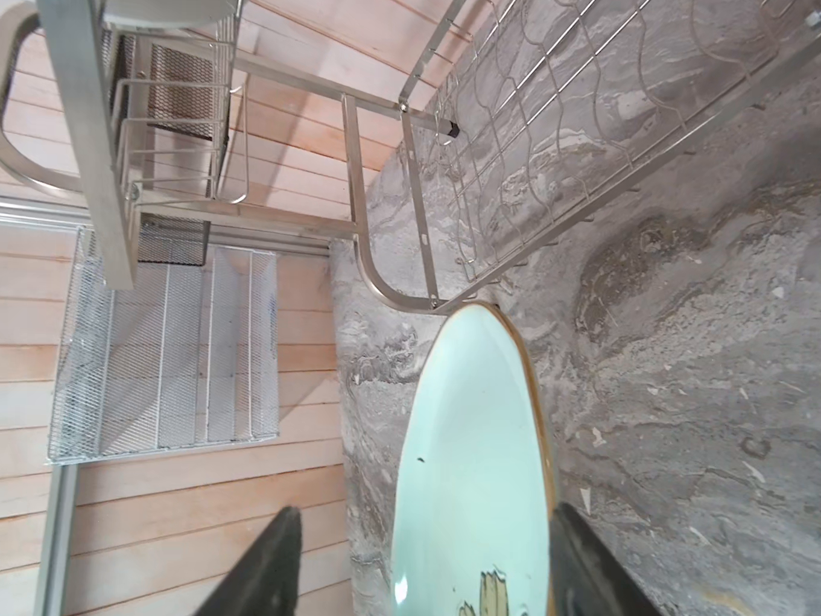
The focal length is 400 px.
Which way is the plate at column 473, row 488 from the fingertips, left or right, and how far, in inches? From here, 0.8 inches to the right.
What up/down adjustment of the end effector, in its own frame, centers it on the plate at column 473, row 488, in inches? Move 3.0 inches down.
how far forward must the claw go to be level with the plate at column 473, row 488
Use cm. About 7.4 centimeters along the axis.
